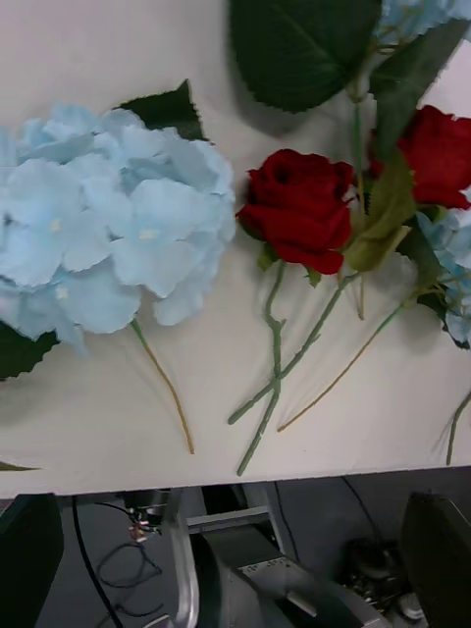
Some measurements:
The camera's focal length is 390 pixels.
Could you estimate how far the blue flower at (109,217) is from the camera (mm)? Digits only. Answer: 166
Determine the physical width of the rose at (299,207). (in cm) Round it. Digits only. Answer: 8
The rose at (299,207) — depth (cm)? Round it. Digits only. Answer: 24
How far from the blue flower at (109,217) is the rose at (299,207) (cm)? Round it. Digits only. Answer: 13
